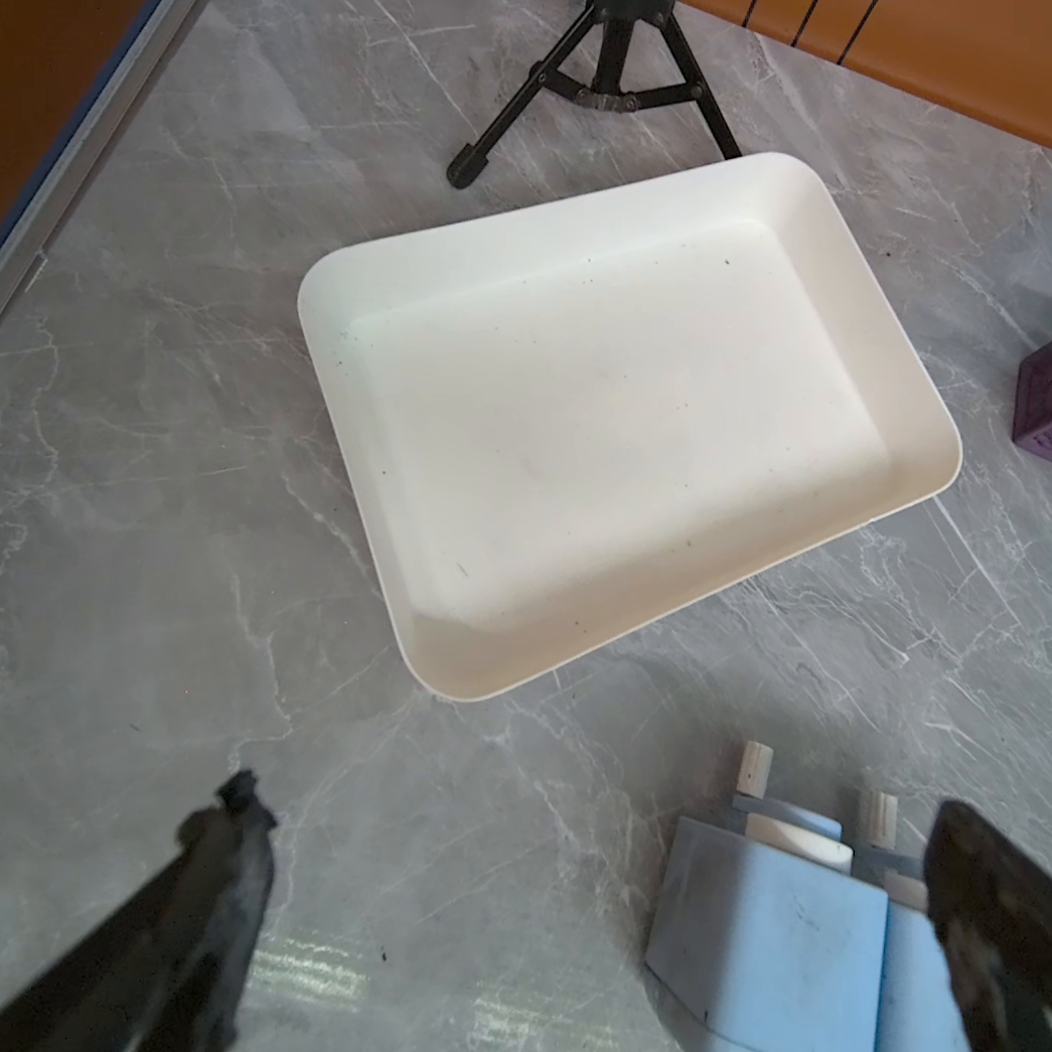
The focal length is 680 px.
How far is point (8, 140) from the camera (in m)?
0.349
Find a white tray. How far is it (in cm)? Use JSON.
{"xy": [629, 394], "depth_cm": 34.3}
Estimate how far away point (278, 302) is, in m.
0.324
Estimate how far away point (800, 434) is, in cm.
35.5
